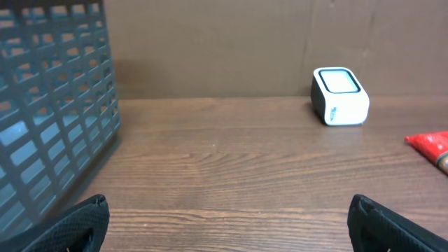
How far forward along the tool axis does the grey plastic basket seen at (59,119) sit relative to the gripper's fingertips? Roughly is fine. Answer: 17 centimeters.
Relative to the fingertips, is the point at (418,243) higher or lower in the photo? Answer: Lower.
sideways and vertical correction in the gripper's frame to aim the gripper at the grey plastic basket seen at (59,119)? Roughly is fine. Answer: 19 centimeters to the left, 4 centimeters down.
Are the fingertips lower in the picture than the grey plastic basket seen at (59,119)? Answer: Yes.
